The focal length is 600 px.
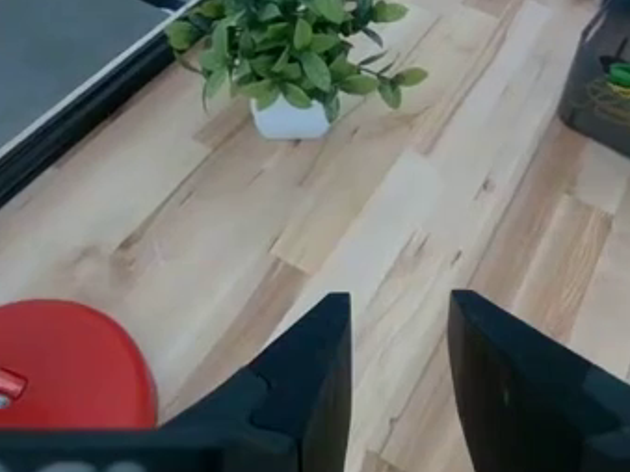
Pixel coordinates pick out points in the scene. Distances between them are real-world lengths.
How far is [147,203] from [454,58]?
32.0 cm

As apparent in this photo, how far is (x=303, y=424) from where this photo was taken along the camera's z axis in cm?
6.2

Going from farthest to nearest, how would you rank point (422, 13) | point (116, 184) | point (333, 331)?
1. point (422, 13)
2. point (116, 184)
3. point (333, 331)

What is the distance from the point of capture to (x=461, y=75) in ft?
1.839

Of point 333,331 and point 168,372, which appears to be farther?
point 168,372

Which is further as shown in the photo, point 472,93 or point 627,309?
point 472,93

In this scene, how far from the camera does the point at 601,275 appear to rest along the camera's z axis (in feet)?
1.448

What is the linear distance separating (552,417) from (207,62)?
0.394 meters

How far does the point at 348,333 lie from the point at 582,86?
0.480 meters

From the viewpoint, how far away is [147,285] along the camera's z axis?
42.9cm

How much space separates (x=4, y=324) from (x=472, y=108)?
1.326 ft

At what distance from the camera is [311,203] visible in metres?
0.472

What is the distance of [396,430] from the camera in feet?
1.237

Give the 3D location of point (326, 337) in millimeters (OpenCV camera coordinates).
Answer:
(2, 14, 85)

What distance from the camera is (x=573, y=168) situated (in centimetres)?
50.0

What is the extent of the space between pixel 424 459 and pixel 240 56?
0.295 metres

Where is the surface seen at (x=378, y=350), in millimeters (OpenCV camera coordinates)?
(43, 77, 406)

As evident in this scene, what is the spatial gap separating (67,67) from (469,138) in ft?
5.183

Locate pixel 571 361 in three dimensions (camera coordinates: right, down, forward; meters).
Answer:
(0.033, 0.016, 0.075)

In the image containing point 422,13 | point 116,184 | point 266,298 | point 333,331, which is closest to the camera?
point 333,331

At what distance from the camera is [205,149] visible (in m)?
0.499

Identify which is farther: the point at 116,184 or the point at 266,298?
the point at 116,184

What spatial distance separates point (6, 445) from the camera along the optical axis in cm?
3.7
